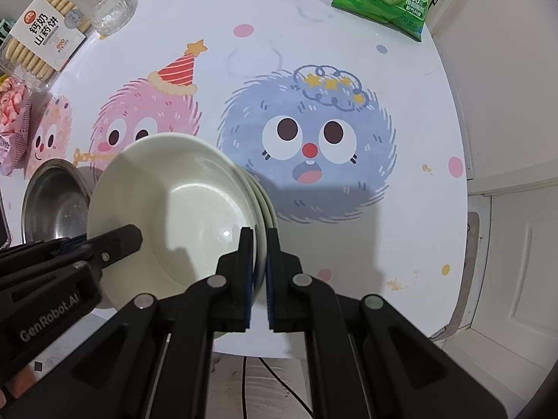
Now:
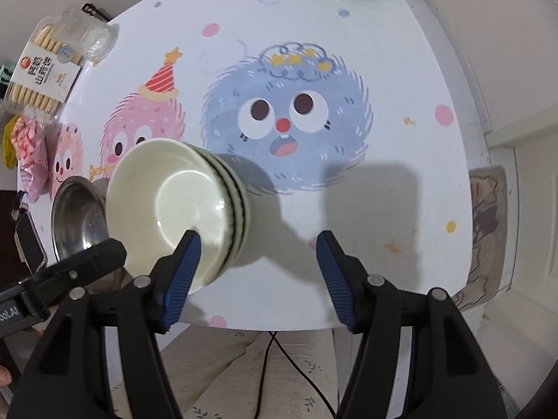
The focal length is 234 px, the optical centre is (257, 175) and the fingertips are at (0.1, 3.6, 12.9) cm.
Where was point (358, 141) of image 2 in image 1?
[380, 180]
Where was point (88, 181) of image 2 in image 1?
[73, 166]
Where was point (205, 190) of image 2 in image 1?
[217, 205]
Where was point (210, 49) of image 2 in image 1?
[241, 51]
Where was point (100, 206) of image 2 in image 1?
[86, 198]
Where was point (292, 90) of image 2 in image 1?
[324, 116]
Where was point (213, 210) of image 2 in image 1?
[220, 230]
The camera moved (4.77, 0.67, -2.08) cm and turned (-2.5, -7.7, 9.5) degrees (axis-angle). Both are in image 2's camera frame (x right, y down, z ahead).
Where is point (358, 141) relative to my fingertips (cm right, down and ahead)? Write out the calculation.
Same point in image 1: (380, 180)
Lens distortion: too large to triangulate
Depth ≈ 20.8 cm
Right of the camera ≈ 9.7 cm
Down from the camera ≈ -3.2 cm
From the fingertips = (right, down, depth) - fingertips = (9.7, -3.2, 20.8) - (0.1, 3.6, 12.9) = (9.6, -6.8, 7.9) cm
Is that point where the fingertips would close? no
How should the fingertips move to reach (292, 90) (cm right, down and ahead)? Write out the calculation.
Same point in image 1: (324, 116)
Lens distortion: small
Without the rotation = (324, 116) rotated by (2.5, 7.7, -9.5) degrees = (348, 88)
Shift in x = 348 - 292 = 56 px
Pixels from centre = 348 - 257 = 91 px
Depth = (focal length * move right - pixels from centre * move ahead) / shift = (234 * 4.77 - 91 * (-2.08)) / 56 = (1116.18 - (-189.28)) / 56 = 1305.46 / 56 = 23.3 cm
Right of the camera ≈ 3.7 cm
Down from the camera ≈ -9.0 cm
From the fingertips = (right, down, depth) - fingertips = (3.7, -9.0, 23.3) - (0.1, 3.6, 12.9) = (3.6, -12.6, 10.4) cm
Is that point where the fingertips would close? no
